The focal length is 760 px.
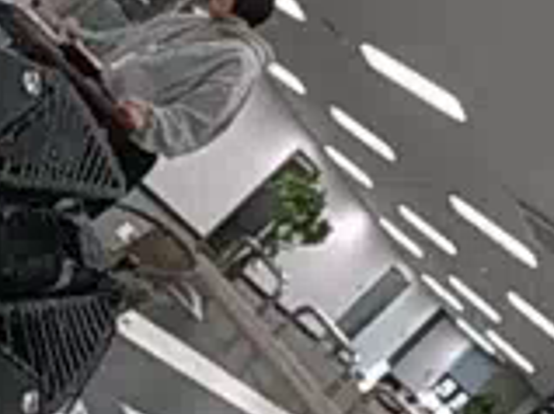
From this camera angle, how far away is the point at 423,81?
18.157 ft

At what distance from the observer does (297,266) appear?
24.801 feet

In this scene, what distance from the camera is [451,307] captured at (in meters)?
7.690

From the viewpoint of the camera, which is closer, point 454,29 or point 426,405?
point 454,29

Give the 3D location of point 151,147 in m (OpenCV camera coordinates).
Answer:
(-0.364, -0.174, 2.309)

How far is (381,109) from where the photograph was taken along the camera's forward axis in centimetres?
665.7

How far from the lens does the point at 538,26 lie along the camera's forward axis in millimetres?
3745

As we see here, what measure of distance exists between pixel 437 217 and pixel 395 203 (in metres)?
0.471

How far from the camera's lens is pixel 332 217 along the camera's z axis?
25.237 feet

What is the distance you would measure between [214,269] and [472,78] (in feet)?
11.375

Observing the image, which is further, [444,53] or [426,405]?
[426,405]

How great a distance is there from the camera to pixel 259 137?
7564mm

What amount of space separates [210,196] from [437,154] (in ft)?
7.446

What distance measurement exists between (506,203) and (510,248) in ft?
2.963

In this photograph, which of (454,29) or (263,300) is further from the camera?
(263,300)

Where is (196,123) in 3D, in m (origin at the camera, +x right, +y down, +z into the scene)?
(-0.235, -0.252, 2.346)

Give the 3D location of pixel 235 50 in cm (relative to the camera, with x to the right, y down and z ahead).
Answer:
(-12.2, -48.4, 238.7)

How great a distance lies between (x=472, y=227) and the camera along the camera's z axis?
23.117ft

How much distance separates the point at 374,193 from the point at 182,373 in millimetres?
3625

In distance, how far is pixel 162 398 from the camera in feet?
13.164

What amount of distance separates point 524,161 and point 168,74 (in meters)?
3.507
